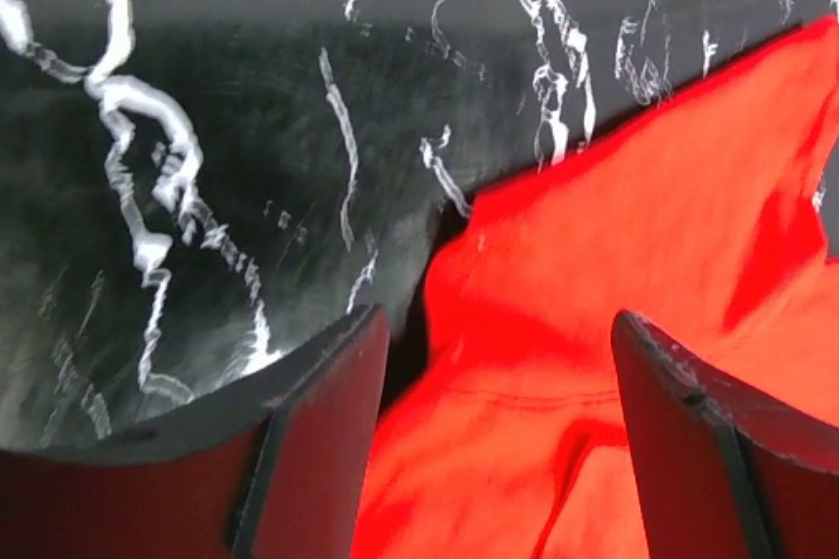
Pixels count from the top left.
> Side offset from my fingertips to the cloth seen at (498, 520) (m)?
left: 0.001 metres
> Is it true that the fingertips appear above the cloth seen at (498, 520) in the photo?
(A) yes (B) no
(A)
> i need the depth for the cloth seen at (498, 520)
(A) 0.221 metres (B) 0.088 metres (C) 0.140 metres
(A)
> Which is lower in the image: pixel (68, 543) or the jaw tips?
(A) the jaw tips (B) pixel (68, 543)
(B)
